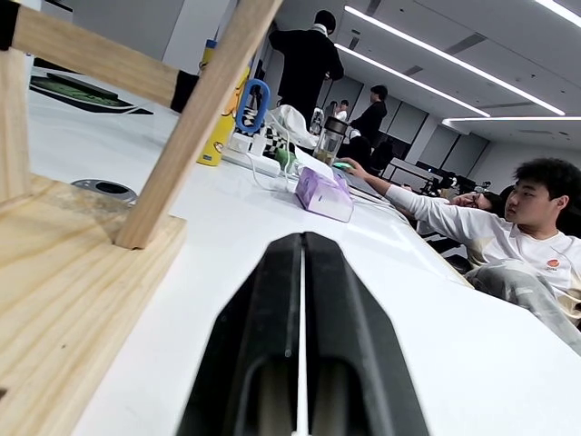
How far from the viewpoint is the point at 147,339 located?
0.155 m

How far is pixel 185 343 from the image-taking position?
0.529ft

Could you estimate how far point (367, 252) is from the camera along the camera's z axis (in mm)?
440

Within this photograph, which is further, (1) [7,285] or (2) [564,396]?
(2) [564,396]

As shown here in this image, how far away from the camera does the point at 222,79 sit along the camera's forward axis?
0.168 meters

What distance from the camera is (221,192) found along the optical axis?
0.438m

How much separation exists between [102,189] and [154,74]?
16.6 centimetres

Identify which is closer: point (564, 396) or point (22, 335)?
point (22, 335)

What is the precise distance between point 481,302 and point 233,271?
38.5 cm

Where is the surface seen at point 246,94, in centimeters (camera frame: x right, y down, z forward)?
(-9.6, -26.0, 53.1)

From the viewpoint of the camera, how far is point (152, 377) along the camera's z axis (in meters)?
0.137

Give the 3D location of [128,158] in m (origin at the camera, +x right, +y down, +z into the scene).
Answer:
(-0.249, -0.106, 0.410)

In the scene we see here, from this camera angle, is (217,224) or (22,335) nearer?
(22,335)

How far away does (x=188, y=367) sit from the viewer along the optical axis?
0.148m

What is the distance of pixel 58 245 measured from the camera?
6.31 inches

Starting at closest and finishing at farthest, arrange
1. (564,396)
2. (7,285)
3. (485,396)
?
(7,285) < (485,396) < (564,396)

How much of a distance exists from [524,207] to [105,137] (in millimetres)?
1234

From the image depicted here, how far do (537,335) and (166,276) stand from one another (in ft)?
1.574

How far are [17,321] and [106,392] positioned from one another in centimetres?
4.8

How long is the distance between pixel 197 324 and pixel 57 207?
129 mm

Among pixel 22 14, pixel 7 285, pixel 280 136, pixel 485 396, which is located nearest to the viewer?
pixel 7 285

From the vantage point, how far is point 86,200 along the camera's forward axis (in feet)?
0.703

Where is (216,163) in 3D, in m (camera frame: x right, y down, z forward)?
(-0.164, -0.138, 0.568)
